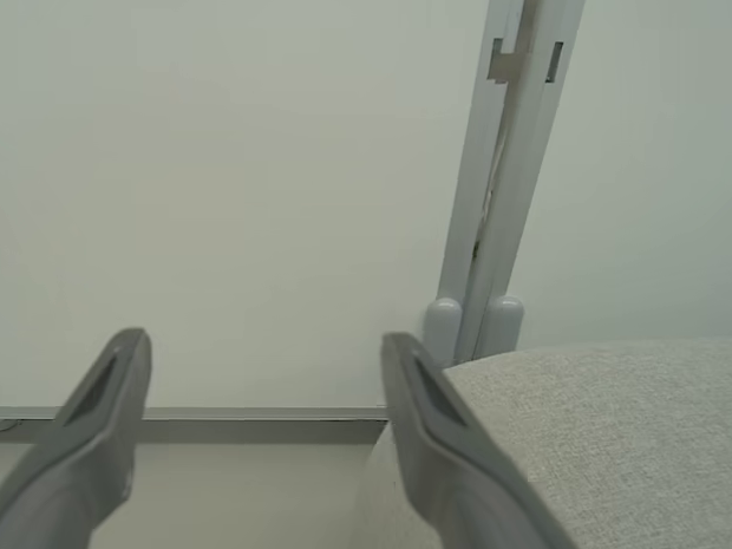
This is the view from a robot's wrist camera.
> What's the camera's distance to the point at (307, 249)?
The distance from the camera to the point at (307, 249) is 64.2cm.
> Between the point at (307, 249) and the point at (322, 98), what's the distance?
The 3D distance between the point at (307, 249) and the point at (322, 98) comes to 15.5cm.
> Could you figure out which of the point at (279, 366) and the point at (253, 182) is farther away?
Looking at the point at (279, 366) and the point at (253, 182), the one further back is the point at (279, 366).
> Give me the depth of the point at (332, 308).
The photo places the point at (332, 308) at a depth of 67.8cm.
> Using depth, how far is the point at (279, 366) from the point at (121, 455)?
Going straight from the point at (279, 366) to the point at (121, 455) covers 62.6cm.
